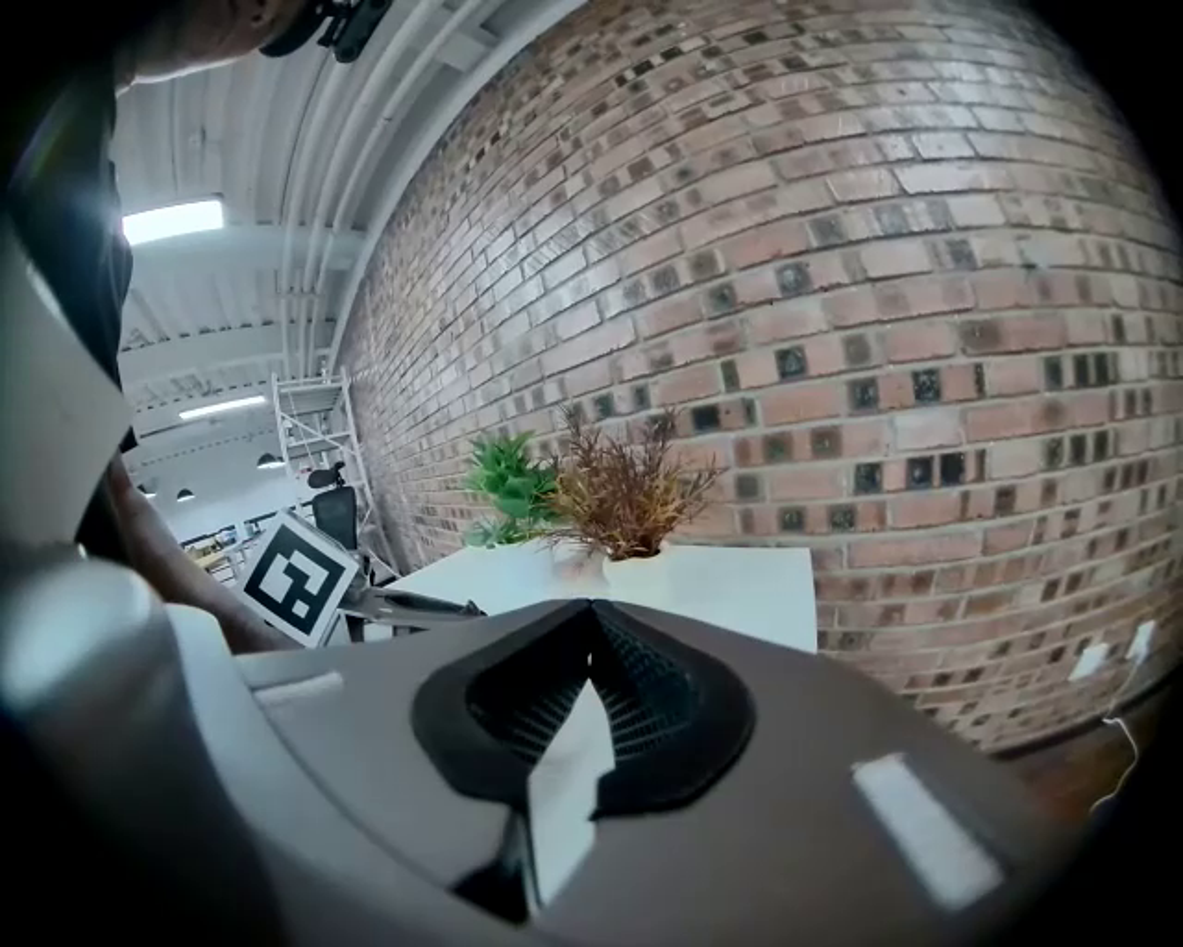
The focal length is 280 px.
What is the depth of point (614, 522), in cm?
32.5
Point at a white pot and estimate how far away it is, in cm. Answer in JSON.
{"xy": [634, 579], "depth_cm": 34.6}
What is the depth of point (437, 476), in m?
1.078
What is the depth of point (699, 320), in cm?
40.2
